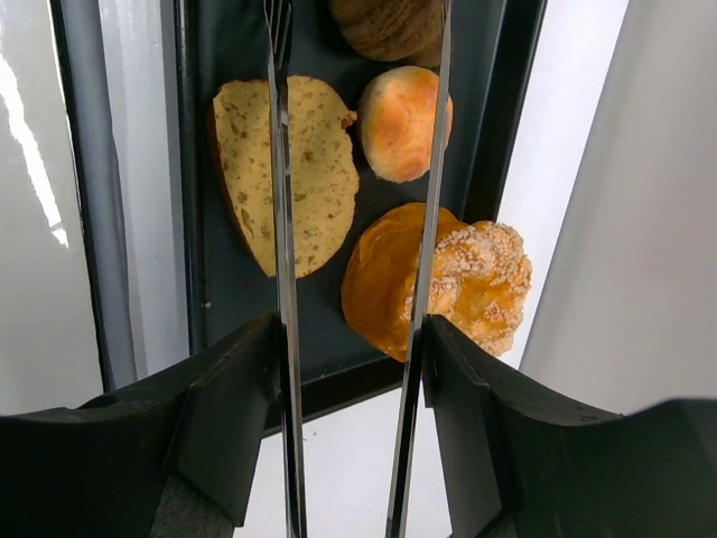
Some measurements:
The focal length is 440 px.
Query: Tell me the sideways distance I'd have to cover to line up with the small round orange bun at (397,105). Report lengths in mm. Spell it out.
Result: right twenty-one millimetres
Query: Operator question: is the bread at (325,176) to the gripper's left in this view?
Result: yes
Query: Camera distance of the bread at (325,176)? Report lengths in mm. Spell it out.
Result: two hundred forty-five millimetres
